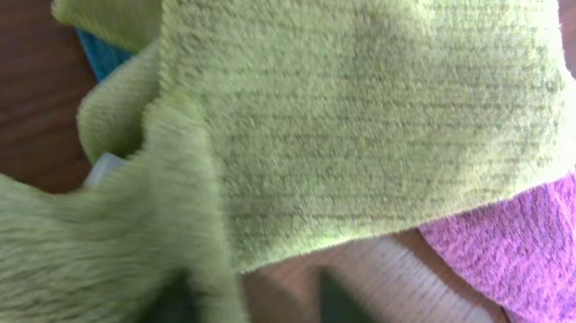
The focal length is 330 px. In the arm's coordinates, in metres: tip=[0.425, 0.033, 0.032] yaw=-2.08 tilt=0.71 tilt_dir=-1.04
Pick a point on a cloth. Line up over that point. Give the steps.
Cloth: at (505, 244)
Spot straight below the gripper: (226, 281)
Error right in the picture ~ 0.164 m
Error up in the picture ~ 0.010 m
Picture right, in the arm's axes = (cos(yaw), sin(yaw)) = (cos(-2.08), sin(-2.08)) = (-0.487, -0.873)
Picture up, in the arm's axes = (-sin(yaw), cos(yaw)) = (0.873, -0.487)
Move = error right * picture right + error up * picture up = 0.164 * (-0.487, -0.873) + 0.010 * (0.873, -0.487) = (-0.071, -0.148) m
Goal = tip + move = (0.425, 0.033) + (-0.071, -0.148) = (0.354, -0.115) m
Distance to move = sqrt((-0.071)**2 + (-0.148)**2) = 0.164 m
Lined up to begin with (within 0.02 m)? 0.164 >= 0.02, so no
